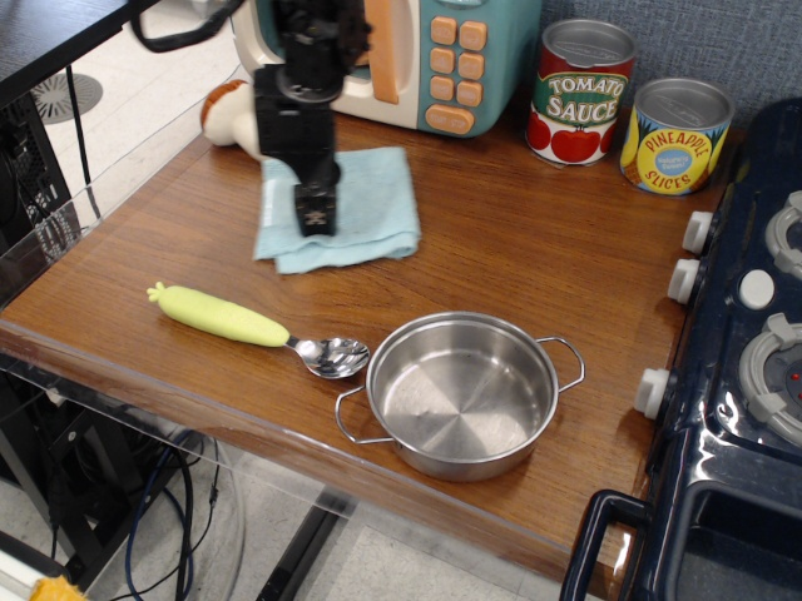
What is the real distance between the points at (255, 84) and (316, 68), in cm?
4.0
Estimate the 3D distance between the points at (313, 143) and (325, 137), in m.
0.009
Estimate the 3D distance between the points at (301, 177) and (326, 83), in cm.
5.9
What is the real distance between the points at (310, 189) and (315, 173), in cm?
1.5
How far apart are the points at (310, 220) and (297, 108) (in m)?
0.070
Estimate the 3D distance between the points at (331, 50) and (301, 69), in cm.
2.3
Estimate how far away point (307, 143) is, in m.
0.476
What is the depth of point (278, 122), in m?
0.462
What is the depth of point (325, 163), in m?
0.476
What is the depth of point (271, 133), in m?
0.468
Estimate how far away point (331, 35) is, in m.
0.425
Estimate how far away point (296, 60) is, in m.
0.436
